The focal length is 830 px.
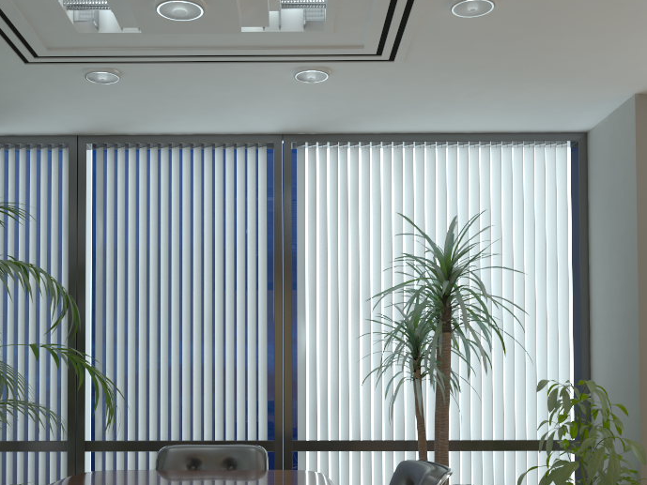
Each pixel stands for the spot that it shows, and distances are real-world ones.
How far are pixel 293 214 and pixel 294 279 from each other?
0.49 m

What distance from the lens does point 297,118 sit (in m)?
5.89

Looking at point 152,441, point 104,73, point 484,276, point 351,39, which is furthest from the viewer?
point 484,276

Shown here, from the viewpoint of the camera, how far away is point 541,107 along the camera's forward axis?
5.74 meters

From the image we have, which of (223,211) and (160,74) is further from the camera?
(223,211)

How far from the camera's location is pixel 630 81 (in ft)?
17.3

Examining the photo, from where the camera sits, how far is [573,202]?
6390 millimetres

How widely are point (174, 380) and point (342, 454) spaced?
4.49 ft

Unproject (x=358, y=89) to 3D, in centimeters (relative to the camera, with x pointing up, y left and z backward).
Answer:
(94, -21, -533)

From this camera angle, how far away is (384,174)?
20.9ft

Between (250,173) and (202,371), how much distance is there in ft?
5.02

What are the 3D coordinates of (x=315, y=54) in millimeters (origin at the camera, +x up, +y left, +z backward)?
(1025, 51, -4734)

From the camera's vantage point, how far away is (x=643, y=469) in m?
5.14

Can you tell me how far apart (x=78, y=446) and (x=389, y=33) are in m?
3.59

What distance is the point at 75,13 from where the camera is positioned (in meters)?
4.28

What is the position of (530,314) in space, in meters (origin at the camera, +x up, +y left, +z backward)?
(-0.54, -1.54, -6.23)

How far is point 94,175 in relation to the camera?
6.31m

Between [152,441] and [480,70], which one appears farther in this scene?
[152,441]

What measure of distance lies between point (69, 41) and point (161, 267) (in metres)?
2.10

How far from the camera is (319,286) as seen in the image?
245 inches

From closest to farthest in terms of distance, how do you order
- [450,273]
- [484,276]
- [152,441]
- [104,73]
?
[104,73] → [450,273] → [152,441] → [484,276]

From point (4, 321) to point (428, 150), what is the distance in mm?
3443
